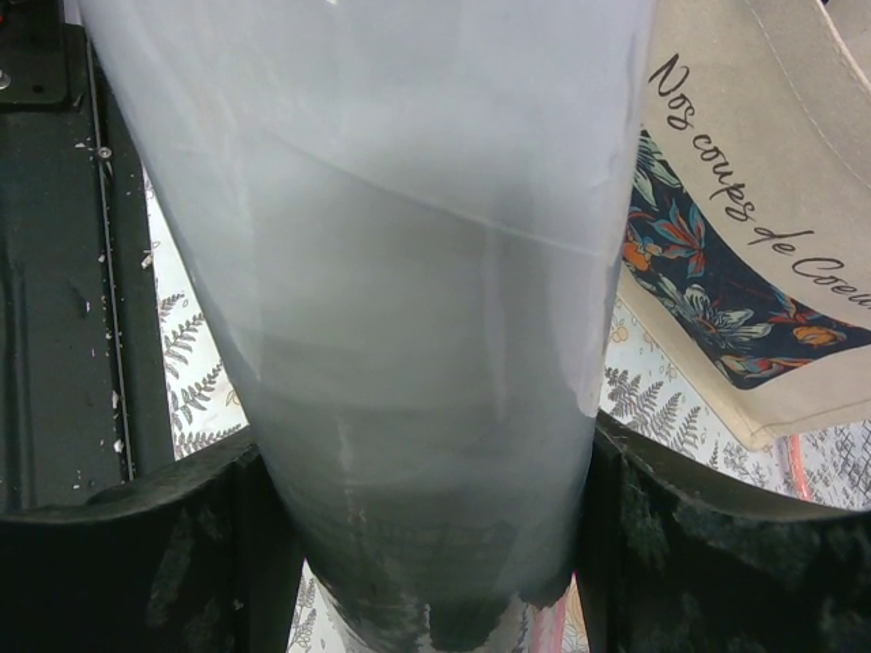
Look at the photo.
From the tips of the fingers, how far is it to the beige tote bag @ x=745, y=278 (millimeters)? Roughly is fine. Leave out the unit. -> 230
